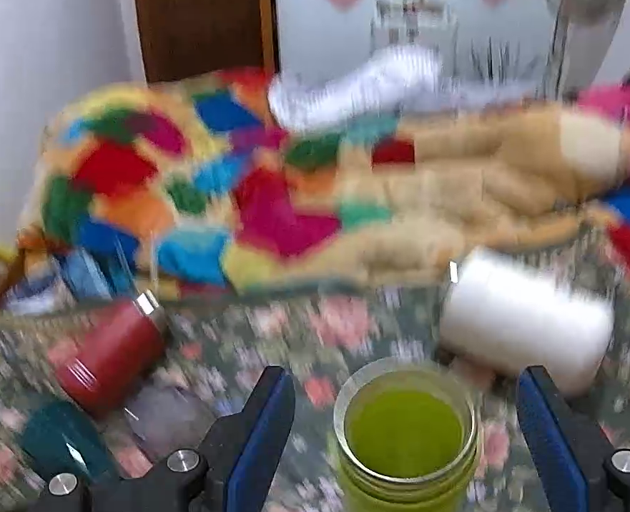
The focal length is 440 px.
Do you have the white roll in sight? -> Yes
Where in the image can you see a teal cup? Answer "null" if you can't see it. -> [63, 443]
Estimate, in the real 3D scene, the distance from the surface at [584, 346] to the red cup at pixel [109, 350]. Roughly is fine. Don't use digits. Answer "null" if you can't see it. -> Sixteen inches
Guess how far the patchwork blanket at pixel [277, 182] is from the lens. Roughly is fine. Don't use digits. Answer "null" if you can't see it. -> Twenty-nine inches
Could you tell me how far apart the surface at [470, 421] and the surface at [287, 355] really are? Roughly is fine. Don't use digits. -> Ten inches
The surface at [131, 372] closer than the surface at [77, 274]? -> Yes
